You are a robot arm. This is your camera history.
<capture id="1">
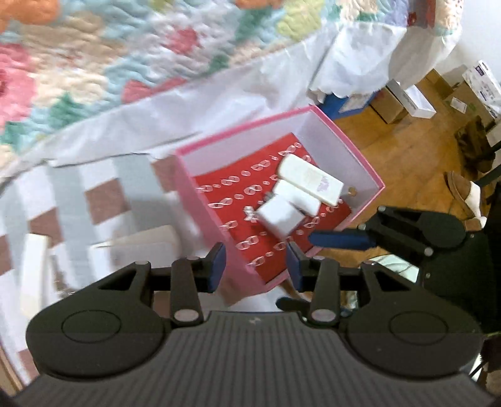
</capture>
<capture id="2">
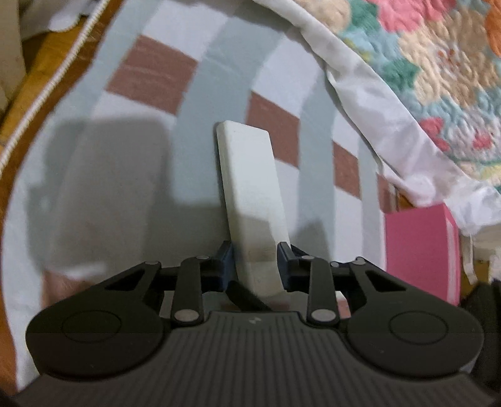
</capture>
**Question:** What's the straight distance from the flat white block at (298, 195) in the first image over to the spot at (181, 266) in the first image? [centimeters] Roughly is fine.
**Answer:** From the flat white block at (298, 195) in the first image to the spot at (181, 266) in the first image it is 33 centimeters.

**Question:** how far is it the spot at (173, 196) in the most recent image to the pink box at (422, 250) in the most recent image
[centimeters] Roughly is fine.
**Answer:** A straight line from the spot at (173, 196) in the most recent image to the pink box at (422, 250) in the most recent image would be 35 centimeters long.

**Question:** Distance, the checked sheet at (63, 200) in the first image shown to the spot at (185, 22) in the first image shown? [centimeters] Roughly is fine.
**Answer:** The distance from the checked sheet at (63, 200) in the first image shown to the spot at (185, 22) in the first image shown is 34 centimeters.

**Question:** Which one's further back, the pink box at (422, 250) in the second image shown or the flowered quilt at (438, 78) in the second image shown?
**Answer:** Seen from the camera, of the pink box at (422, 250) in the second image shown and the flowered quilt at (438, 78) in the second image shown the further one is the pink box.

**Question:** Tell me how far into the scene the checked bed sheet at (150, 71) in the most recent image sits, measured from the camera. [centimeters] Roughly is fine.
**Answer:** From where the picture was taken, the checked bed sheet at (150, 71) in the most recent image is about 17 centimeters away.

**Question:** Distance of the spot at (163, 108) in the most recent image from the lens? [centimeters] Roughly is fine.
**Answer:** The depth of the spot at (163, 108) in the most recent image is 17 centimeters.

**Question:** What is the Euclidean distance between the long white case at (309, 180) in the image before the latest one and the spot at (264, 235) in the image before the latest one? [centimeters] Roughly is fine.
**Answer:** The 3D distance between the long white case at (309, 180) in the image before the latest one and the spot at (264, 235) in the image before the latest one comes to 13 centimeters.

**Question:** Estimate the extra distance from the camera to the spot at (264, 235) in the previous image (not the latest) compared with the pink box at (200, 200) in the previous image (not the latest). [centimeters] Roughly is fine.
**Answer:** Along the optical axis, the spot at (264, 235) in the previous image (not the latest) is offset behind the pink box at (200, 200) in the previous image (not the latest) by 9 centimeters.

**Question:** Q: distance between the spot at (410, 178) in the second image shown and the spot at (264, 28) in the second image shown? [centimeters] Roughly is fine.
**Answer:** The segment joining the spot at (410, 178) in the second image shown and the spot at (264, 28) in the second image shown has a length of 40 centimeters.

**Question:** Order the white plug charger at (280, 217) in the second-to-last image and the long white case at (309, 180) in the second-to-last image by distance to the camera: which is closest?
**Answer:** Looking at the white plug charger at (280, 217) in the second-to-last image and the long white case at (309, 180) in the second-to-last image, the camera sits closer to the white plug charger.

